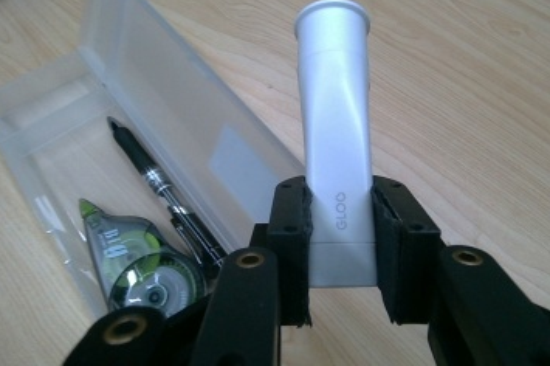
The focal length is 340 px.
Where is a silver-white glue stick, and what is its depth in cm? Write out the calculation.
Location: (336, 140)
Edges: (305, 144), (369, 141)
Span in pixels = sqrt((369 - 305)**2 + (144 - 141)**2) = 64 px
True span ~ 2.0 cm
Depth = focal length * true span / span in pixels = 340 * 2.0 / 64 = 10.6 cm
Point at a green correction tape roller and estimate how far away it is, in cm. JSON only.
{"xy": [140, 262], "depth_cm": 17.4}
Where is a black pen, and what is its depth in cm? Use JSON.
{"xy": [163, 196], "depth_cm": 21.2}
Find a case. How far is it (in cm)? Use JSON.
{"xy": [174, 117], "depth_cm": 23.9}
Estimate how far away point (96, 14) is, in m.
0.277
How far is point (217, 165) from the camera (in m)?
0.224
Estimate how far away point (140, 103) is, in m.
0.243
